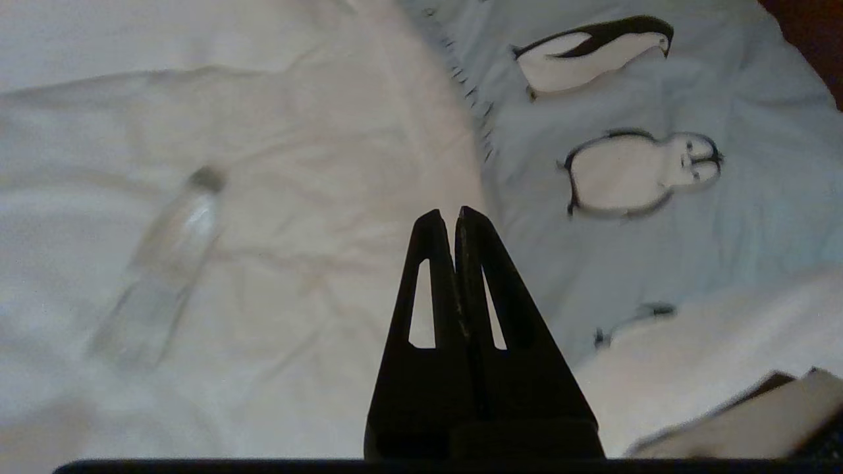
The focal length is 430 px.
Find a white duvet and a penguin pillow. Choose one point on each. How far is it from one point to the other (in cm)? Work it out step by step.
White duvet: at (291, 91), depth ≈ 58.4 cm
Penguin pillow: at (627, 168), depth ≈ 33.4 cm
Difference in the image plane ≈ 37.2 cm
Depth difference = 58.4 − 33.4 = 25.0 cm
Distance = √(difference in the image plane² + depth difference²) = √(37.2² + 25.0²) = 44.8 cm
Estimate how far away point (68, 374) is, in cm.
42.9
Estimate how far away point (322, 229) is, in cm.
51.4
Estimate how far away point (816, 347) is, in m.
0.421
